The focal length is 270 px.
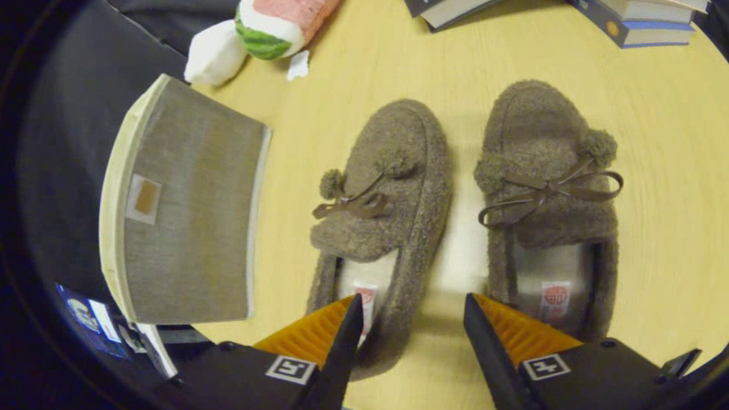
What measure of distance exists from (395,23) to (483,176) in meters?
0.310

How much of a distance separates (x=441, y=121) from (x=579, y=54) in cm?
18.1

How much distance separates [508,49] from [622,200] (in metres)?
0.207

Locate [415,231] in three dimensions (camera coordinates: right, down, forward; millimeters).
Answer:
(29, 17, 149)

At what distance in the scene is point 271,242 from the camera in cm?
28.8

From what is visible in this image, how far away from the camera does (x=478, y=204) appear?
0.619 feet

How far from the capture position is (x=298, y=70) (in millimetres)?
338

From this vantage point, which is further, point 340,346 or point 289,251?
point 289,251

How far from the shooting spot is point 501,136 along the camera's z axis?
0.433ft

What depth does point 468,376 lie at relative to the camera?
0.160m

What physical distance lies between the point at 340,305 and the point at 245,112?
0.376m

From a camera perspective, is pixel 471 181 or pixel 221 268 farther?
pixel 221 268

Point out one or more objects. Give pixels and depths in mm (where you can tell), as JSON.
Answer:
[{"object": "storage box", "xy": [186, 211]}, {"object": "plush toy", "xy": [281, 5], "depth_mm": 250}, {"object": "desk", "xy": [677, 211]}]

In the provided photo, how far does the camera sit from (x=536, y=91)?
5.00 inches

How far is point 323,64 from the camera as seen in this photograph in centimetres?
32.0

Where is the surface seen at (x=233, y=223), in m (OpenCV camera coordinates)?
(-0.154, 0.028, 0.281)

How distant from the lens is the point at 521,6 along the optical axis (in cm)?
19.5

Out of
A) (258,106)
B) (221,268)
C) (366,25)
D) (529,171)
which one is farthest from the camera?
(258,106)
